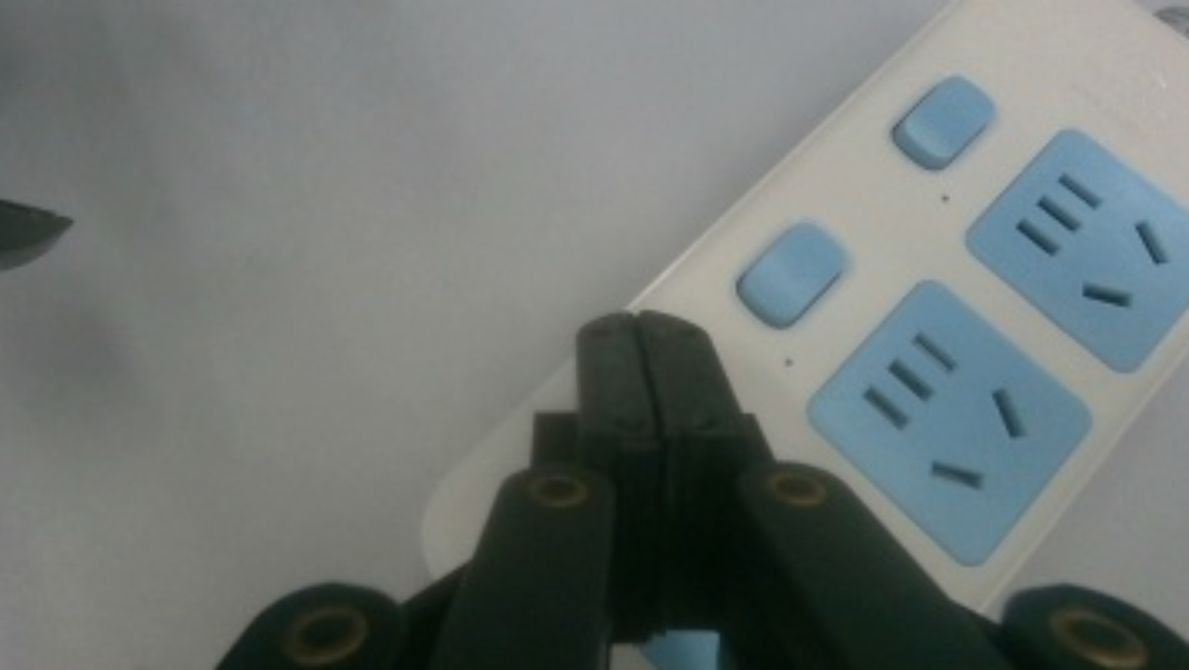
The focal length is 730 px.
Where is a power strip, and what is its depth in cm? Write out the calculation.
Position in the image: (964, 281)
Opposite edges: (831, 121), (1158, 384)
Apparent span = √((1158 − 831)² + (384 − 121)²) = 420 px
True span ≈ 6.8 cm
Distance = focal length × true span / apparent span = 730 × 6.8 / 420 = 11.8 cm
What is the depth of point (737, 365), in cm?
11.6
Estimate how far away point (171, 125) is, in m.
0.16
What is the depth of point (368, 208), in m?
0.15
